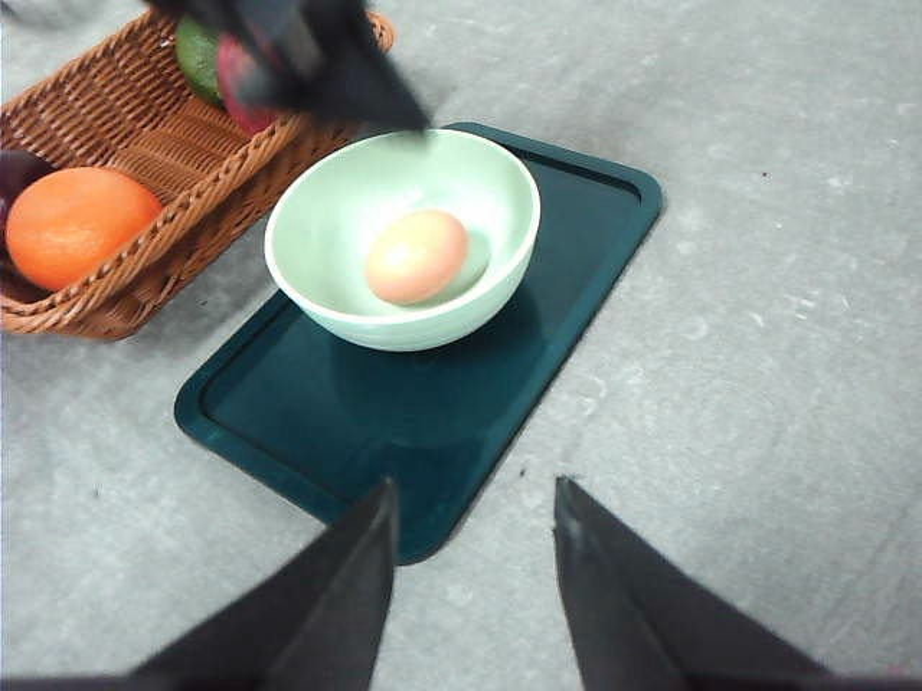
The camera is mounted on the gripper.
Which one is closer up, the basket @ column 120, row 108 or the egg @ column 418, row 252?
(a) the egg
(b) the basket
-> (a) the egg
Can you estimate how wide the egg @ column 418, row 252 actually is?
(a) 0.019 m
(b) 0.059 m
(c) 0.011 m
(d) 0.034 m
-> (b) 0.059 m
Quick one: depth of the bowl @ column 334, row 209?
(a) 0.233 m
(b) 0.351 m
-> (b) 0.351 m
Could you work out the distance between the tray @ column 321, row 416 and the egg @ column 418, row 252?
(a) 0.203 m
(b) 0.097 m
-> (b) 0.097 m
